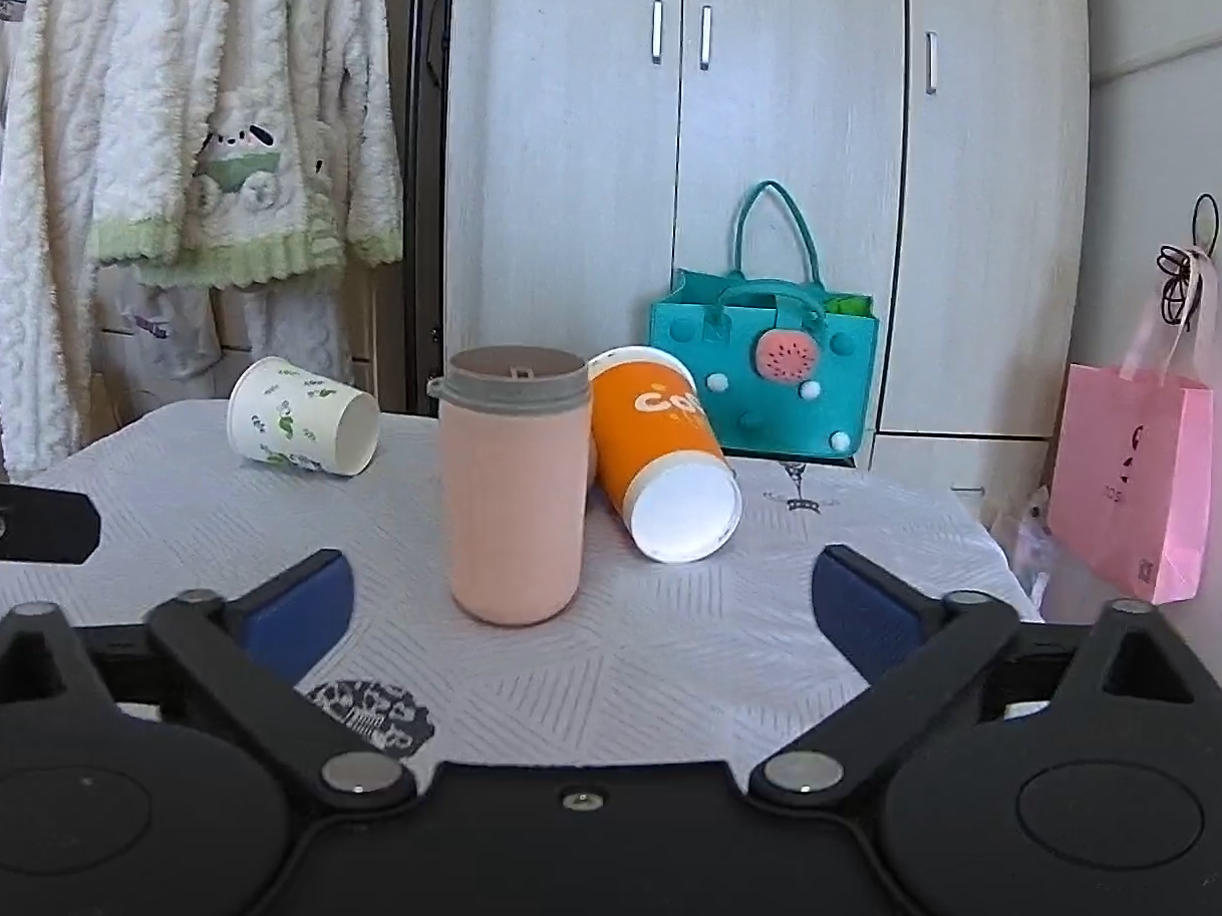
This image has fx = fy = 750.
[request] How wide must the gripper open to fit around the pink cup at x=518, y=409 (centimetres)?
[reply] My estimate is 6 cm.
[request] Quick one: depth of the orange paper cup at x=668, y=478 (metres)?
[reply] It's about 0.36 m away.
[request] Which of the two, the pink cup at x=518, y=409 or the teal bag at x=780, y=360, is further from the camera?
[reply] That would be the teal bag.
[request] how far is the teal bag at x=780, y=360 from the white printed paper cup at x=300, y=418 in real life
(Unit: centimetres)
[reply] ~63 cm
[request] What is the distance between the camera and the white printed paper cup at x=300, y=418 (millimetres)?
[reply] I'd say 421 mm.
